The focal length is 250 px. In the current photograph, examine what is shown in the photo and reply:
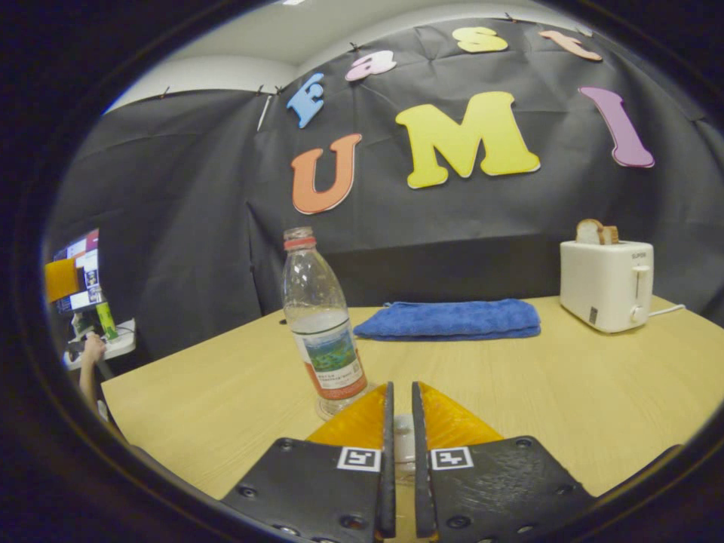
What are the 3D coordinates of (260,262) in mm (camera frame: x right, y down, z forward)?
(-463, -46, 1022)

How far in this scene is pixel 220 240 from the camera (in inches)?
36.34

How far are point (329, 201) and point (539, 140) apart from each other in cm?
67.3

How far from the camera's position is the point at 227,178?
0.934 m

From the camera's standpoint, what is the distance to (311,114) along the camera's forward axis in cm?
83.9

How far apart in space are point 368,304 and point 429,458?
27.07 inches

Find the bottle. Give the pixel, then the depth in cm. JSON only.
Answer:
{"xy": [317, 324], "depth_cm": 20.3}

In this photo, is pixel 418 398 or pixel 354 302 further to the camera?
pixel 354 302

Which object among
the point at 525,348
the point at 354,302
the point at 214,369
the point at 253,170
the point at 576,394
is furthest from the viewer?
the point at 253,170

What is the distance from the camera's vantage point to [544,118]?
0.358 m

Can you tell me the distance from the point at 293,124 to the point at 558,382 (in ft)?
4.287

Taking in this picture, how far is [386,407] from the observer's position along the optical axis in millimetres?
104

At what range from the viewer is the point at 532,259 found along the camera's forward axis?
46.4 cm

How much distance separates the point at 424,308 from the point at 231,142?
124.5 cm

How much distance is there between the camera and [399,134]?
0.619 metres

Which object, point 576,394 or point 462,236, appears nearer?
point 576,394

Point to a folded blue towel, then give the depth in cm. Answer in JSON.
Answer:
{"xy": [450, 320], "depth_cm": 42.2}

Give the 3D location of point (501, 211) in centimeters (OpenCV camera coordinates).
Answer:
(32.8, -16.8, 48.8)

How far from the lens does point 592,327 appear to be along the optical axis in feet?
0.873

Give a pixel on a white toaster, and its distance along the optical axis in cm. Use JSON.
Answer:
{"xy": [606, 285], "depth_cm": 22.4}
